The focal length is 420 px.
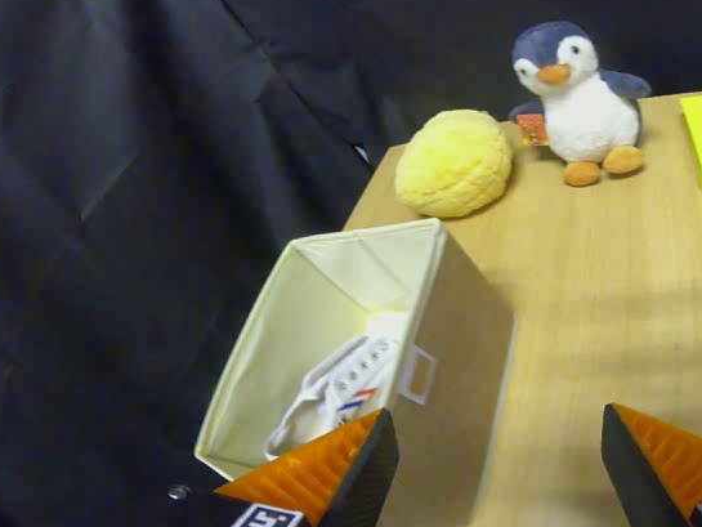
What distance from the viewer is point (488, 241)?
19.70 inches

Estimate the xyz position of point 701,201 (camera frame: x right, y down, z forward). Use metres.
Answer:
(0.365, -0.075, 0.331)

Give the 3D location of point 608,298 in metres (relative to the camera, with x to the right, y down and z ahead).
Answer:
(0.243, 0.042, 0.349)

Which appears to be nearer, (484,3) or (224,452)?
(224,452)

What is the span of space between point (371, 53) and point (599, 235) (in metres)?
0.685

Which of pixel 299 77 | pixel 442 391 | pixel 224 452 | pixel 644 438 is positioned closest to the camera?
pixel 644 438

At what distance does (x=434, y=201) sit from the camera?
52.4cm

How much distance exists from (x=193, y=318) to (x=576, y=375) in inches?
30.90

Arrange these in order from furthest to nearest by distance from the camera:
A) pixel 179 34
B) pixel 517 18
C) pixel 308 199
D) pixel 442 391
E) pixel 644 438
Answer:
1. pixel 308 199
2. pixel 179 34
3. pixel 517 18
4. pixel 442 391
5. pixel 644 438

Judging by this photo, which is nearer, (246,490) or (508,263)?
(246,490)

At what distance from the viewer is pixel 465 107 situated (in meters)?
0.829

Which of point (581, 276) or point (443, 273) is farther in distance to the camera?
point (581, 276)

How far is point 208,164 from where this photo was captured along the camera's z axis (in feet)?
2.965

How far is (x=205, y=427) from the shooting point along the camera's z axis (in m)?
0.350

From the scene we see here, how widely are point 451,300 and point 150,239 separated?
0.718m

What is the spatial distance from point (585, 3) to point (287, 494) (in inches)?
29.21

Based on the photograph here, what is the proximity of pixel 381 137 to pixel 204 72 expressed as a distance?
19.17 inches

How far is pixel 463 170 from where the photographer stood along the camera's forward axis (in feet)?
1.588

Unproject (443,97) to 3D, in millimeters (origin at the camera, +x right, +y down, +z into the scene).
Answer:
(180, -412, 834)

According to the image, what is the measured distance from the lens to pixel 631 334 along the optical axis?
1.026 ft

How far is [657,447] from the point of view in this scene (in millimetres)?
87

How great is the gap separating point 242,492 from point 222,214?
90.2 cm

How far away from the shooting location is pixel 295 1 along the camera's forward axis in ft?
2.462
